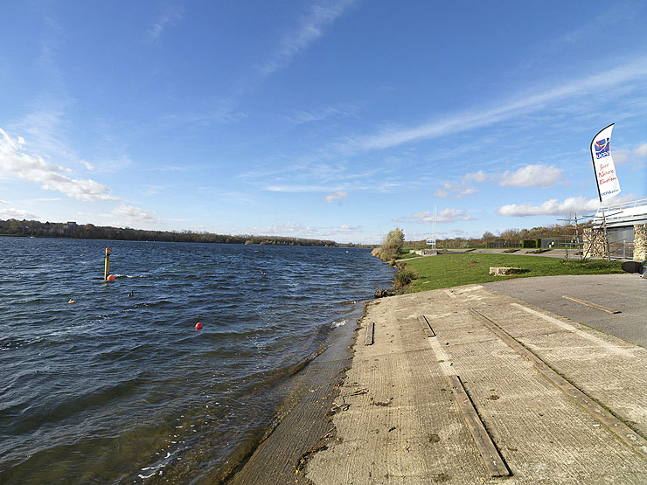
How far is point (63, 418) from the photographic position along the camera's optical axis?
6.84 meters

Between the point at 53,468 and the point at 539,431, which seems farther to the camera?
the point at 53,468

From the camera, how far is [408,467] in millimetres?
4137

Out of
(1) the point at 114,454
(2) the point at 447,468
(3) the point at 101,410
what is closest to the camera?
(2) the point at 447,468

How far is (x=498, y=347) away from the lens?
746 centimetres

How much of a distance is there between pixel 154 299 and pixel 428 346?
1855 centimetres

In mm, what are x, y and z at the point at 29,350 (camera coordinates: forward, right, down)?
(10586, -9912, 3653)

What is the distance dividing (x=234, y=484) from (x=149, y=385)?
4.95 meters

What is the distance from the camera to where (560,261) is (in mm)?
22000

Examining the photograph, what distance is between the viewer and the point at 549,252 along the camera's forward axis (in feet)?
128

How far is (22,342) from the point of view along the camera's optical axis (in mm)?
11391

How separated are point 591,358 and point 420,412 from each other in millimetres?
3570

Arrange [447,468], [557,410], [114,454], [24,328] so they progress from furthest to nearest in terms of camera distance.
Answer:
[24,328]
[114,454]
[557,410]
[447,468]

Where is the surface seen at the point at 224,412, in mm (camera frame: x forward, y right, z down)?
(7043, -2224, 3802)

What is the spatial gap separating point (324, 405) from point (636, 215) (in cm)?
2559

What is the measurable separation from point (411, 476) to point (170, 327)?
1304 cm

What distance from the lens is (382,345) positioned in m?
10.0

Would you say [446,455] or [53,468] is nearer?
[446,455]

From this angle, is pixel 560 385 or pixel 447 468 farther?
pixel 560 385

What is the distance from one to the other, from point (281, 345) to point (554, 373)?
8.62 m

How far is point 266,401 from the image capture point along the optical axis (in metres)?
7.54

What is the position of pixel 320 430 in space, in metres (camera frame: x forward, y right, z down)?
(5.70, -0.06, 3.41)

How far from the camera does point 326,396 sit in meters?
7.20
